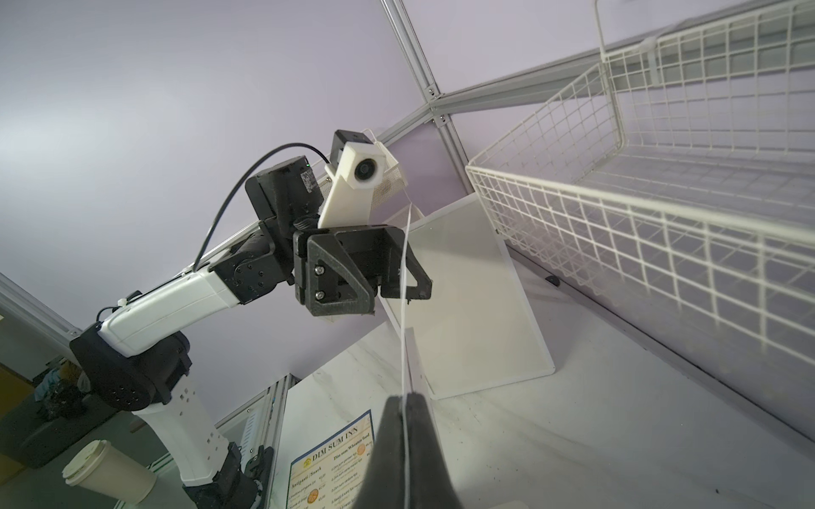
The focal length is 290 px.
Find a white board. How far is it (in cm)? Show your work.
Pixel: (479, 340)
Opposite edges: (426, 217), (494, 386)
Apparent size = sqrt((494 - 426)**2 + (386 - 217)**2) = 182 px
Actual size ~ 30.5 cm
Depth = focal length * actual size / apparent size = 290 * 30.5 / 182 = 48.6 cm
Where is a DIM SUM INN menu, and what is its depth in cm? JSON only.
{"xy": [327, 474], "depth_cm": 54.6}
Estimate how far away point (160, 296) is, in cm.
35.3
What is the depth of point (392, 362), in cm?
68.1
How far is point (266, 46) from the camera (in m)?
0.589
